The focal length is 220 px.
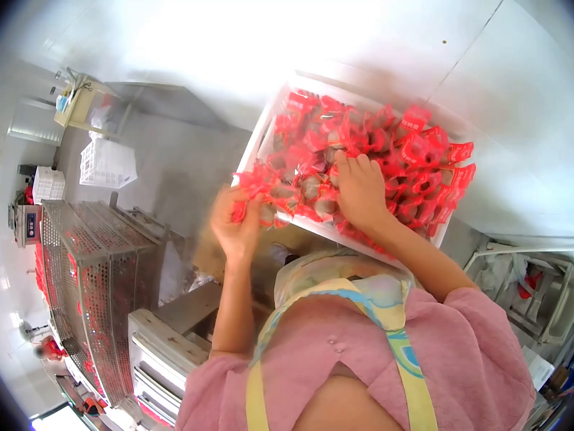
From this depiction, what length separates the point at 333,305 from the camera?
255 mm

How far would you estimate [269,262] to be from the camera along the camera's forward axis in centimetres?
120.8

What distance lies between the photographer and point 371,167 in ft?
1.088

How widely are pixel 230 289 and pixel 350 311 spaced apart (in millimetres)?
180

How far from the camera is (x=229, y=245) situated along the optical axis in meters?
0.306

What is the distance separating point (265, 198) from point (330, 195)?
14.7cm

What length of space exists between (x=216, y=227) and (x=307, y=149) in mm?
293

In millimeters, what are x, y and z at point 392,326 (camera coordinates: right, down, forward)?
(107, 115, 189)

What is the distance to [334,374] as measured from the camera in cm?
16.1

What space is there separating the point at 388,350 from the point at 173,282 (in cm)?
161.9

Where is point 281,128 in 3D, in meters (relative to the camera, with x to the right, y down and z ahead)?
(-0.016, -0.220, 0.529)

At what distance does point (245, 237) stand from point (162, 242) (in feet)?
2.924

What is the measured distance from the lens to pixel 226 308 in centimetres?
32.0

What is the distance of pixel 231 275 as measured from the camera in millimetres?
319

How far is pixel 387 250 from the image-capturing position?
30.4cm

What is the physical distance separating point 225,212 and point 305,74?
1.270ft

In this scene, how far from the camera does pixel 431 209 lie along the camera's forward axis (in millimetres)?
364

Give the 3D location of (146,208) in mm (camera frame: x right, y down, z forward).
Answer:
(-1138, -53, 1533)
